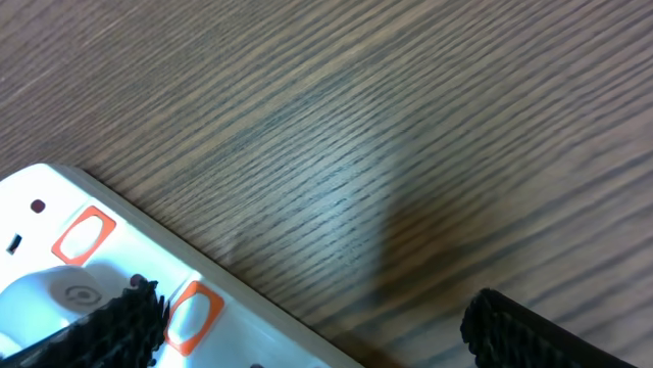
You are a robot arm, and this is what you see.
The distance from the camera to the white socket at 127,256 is 0.125 m.
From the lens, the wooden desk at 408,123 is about 0.140 m away.
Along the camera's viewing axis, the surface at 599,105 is 0.129 m out.
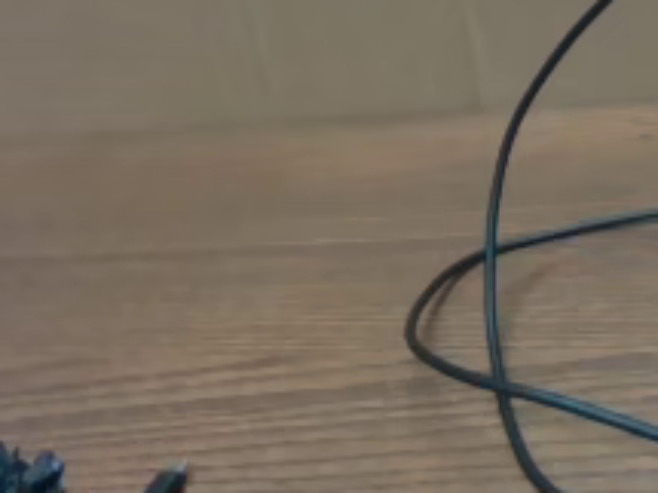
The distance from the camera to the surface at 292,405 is 0.433 m.
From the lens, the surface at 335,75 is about 0.681 m away.
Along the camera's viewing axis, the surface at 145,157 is 0.713 m out.
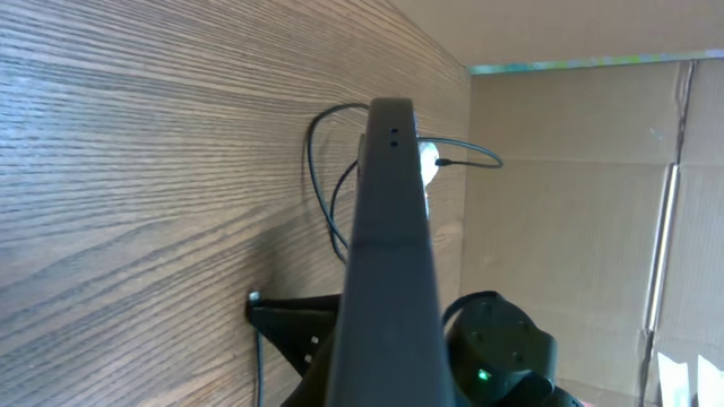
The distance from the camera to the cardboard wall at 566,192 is 0.899 m.
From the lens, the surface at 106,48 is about 0.210 m away.
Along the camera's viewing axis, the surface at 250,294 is 0.325 m out.
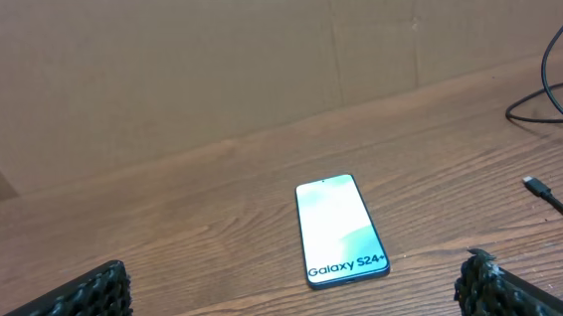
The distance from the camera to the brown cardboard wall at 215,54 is 0.569 m.
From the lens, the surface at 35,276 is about 0.405 m away.
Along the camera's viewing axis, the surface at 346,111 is 0.603 m out.
